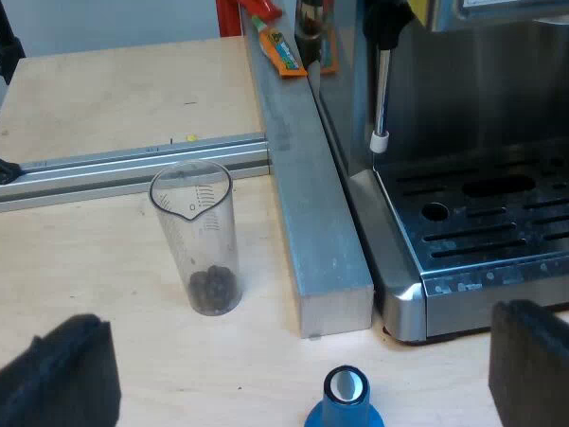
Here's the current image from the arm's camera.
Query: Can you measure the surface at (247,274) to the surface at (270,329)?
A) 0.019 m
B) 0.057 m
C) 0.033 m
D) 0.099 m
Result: B)
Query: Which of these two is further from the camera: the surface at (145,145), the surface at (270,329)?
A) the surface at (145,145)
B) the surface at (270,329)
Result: A)
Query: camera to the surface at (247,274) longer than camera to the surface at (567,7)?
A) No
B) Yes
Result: B)
